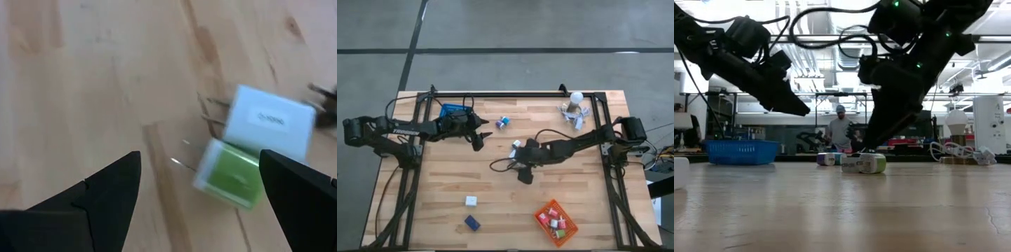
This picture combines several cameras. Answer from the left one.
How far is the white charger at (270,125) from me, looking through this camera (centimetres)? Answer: 12.4
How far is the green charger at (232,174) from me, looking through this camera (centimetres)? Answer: 11.6
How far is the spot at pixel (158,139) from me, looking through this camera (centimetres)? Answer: 15.5
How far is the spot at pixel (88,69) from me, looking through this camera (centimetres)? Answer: 17.5
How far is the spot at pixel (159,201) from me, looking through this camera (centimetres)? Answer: 14.5
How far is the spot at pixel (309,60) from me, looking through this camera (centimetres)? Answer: 15.5
